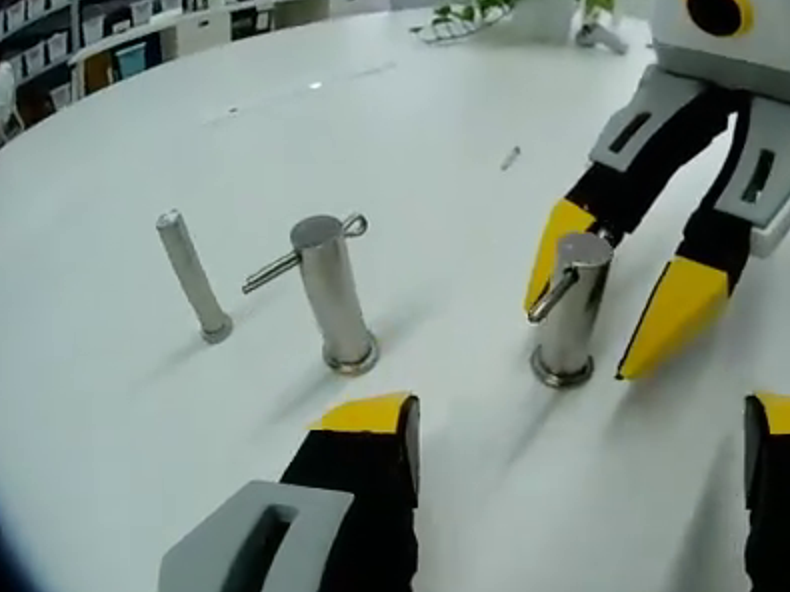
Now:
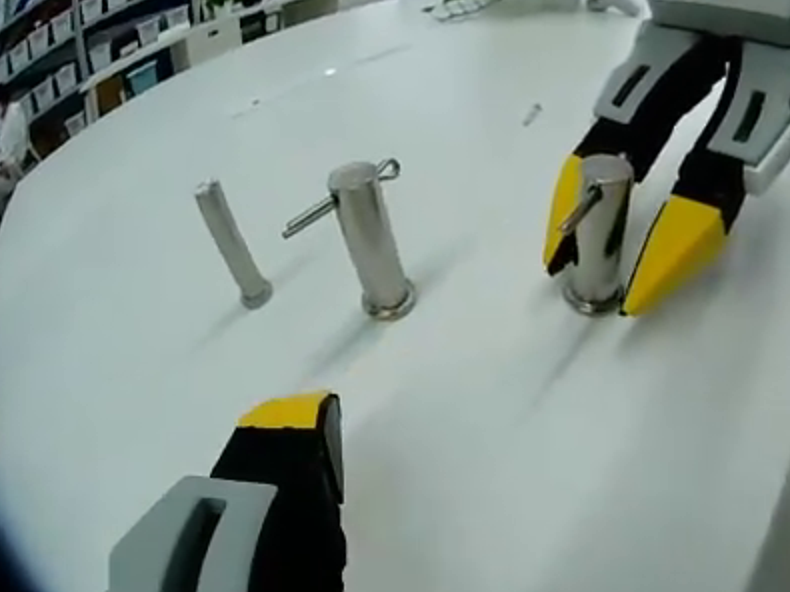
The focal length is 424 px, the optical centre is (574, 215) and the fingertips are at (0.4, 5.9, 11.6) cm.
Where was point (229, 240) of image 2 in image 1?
[190, 270]
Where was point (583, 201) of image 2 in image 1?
[560, 281]
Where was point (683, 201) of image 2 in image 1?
[688, 262]
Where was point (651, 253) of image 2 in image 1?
[653, 315]
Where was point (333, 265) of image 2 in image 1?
[295, 307]
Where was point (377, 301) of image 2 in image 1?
[338, 354]
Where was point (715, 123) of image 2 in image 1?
[722, 180]
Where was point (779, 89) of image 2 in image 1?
[788, 148]
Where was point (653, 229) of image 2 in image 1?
[655, 290]
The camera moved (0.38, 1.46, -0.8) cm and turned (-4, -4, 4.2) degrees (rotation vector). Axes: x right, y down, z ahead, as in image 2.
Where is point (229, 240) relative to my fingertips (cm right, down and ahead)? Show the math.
Match in image 1: (190, 270)
Lens distortion: too large to triangulate
Depth ≈ 13.8 cm
Right of the camera ≈ -14.9 cm
Down from the camera ≈ 1.1 cm
From the fingertips = (right, down, depth) - fingertips = (-14.9, 1.1, 13.8) - (0.4, 5.9, 11.6) = (-15.3, -4.8, 2.2) cm
Between the fingers? no
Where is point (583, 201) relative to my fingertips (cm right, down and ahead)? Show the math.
Match in image 1: (560, 281)
Lens distortion: small
Without the rotation = (560, 281) rotated by (4, 4, -4.2) degrees = (593, 251)
Parallax in y = 251 - 201 = 50 px
Pixels from centre = 251 - 215 = 36 px
Depth = (focal length * move down - pixels from centre * move ahead) / parallax = (424 * 1.46 - 36 * (-0.8)) / 50 = (619.04 - (-28.8)) / 50 = 647.84 / 50 = 13.0 cm
Right of the camera = (x - centre x) * depth / focal length = (583 - 574) * 13.0 / 424 = 0.3 cm
Down from the camera = (y - centre y) * depth / focal length = (201 - 215) * 13.0 / 424 = -0.4 cm
From the fingertips = (right, down, depth) - fingertips = (0.3, -0.4, 13.0) - (0.4, 5.9, 11.6) = (-0.1, -6.3, 1.4) cm
Between the fingers? no
